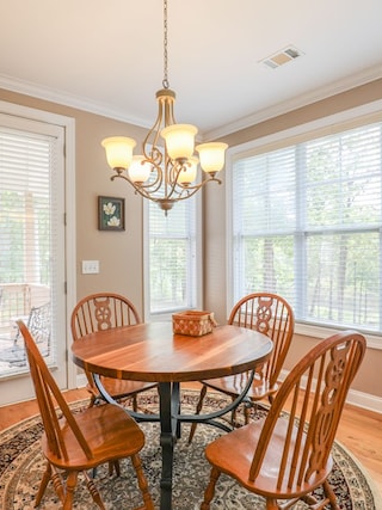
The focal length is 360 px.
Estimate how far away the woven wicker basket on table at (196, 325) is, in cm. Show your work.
Edges: (172, 325), (216, 321)
Actual span ≈ 25.4 cm
Span in the image = sqrt((216 - 172)^2 + (325 - 321)^2) = 44 px
Distance from the camera = focal length * actual span / span in the image = 360 * 25.4 / 44 = 207.8 cm
